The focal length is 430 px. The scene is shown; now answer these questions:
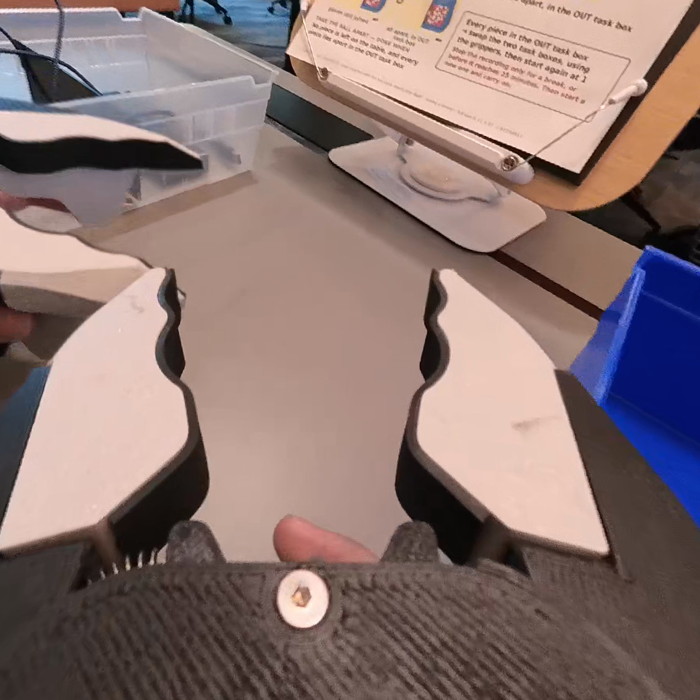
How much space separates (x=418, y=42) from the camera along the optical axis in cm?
34.4

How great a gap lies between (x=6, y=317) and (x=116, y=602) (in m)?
0.142

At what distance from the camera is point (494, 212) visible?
1.595 ft

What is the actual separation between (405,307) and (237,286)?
0.437ft

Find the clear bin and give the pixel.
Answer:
[199,91]

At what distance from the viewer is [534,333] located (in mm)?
368

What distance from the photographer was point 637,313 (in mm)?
305

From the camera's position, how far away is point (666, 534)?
70mm

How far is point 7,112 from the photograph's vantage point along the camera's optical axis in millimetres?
162

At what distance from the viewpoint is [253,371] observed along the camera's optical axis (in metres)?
0.273

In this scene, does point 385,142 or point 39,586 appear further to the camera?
point 385,142

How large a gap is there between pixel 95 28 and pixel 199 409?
43.2cm

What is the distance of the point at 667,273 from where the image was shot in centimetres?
28.4

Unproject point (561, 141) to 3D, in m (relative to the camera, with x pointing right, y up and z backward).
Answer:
(0.151, 0.155, -0.317)

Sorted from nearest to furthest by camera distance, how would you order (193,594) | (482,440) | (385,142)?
(193,594) < (482,440) < (385,142)

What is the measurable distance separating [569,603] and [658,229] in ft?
8.140

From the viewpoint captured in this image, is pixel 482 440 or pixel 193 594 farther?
pixel 482 440

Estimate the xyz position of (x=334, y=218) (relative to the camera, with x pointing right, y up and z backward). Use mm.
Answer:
(-18, 131, -410)
